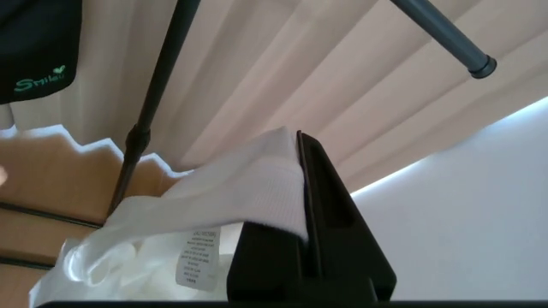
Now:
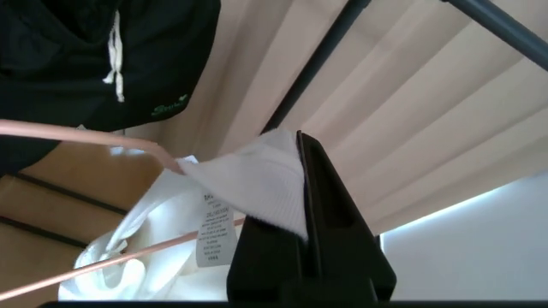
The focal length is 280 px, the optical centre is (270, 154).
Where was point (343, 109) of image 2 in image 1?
[267, 85]
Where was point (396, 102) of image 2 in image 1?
[320, 76]
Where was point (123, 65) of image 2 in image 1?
out of view
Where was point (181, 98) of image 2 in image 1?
[56, 70]
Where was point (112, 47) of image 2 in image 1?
out of view
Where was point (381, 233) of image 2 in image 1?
hidden
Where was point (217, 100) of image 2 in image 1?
[125, 74]
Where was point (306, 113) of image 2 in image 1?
[228, 88]
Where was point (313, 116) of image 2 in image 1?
[236, 92]
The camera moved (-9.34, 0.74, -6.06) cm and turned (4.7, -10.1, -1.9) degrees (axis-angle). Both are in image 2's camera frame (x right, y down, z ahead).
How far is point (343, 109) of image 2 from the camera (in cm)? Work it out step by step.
In image 1: (267, 85)
Lens distortion: small
With the camera's turn undone = (267, 85) rotated by (-4.7, 10.1, 1.9) degrees = (318, 109)
Disparity in x = 318 - 343 = -25 px
Pixels from centre = 318 - 270 = 48 px
Depth = (focal length * move right - pixels from centre * move ahead) / disparity = (280 * (-9.34) - 48 * (-6.06)) / (-25) = (-2615.2 - (-290.88)) / (-25) = -2324.32 / (-25) = 93.0 cm
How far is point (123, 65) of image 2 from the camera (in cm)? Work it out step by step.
In image 1: out of view, so can't triangulate
Depth ≈ 47.5 cm
